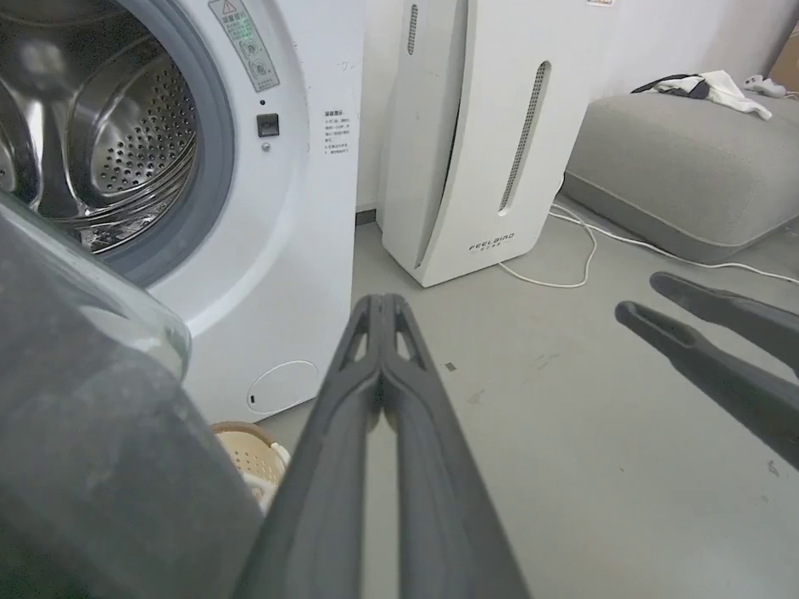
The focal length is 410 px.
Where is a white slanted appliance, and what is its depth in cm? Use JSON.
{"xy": [500, 44], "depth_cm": 64.9}
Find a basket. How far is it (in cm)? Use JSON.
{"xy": [259, 456], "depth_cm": 49.9}
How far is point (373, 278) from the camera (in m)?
1.01
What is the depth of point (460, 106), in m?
0.71
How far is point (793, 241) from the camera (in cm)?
145.1
